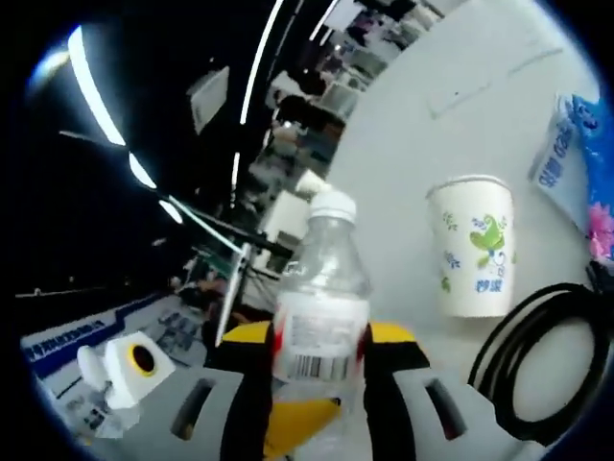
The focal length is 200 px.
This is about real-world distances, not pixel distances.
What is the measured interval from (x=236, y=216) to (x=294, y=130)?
237.7 cm

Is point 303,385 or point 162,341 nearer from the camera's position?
point 303,385

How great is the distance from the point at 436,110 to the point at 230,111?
433.9cm

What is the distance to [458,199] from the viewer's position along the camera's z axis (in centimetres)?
10.0

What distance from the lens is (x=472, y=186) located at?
9.3cm

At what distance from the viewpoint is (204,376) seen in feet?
0.172

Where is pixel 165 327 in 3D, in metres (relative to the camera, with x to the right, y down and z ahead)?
(-2.495, 1.530, 2.384)

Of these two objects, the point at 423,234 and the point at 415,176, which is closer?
the point at 423,234

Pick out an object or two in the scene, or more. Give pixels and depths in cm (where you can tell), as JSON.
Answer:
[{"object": "paper cup", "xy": [475, 251], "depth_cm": 8.7}, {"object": "white table", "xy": [460, 96], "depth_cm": 19.4}, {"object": "blue packet", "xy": [600, 163]}]

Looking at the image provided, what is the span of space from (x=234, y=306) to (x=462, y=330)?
46.2 centimetres

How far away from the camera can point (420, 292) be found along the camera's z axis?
0.175m

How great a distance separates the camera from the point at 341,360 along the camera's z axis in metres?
0.086

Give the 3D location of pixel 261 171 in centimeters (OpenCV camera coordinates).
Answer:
(-130.9, -148.5, 447.8)

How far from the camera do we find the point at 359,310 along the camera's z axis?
0.096 m

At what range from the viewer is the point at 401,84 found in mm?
410

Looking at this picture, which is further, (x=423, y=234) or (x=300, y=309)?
(x=423, y=234)

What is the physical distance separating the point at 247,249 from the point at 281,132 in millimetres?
3596

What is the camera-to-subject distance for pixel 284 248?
0.683m
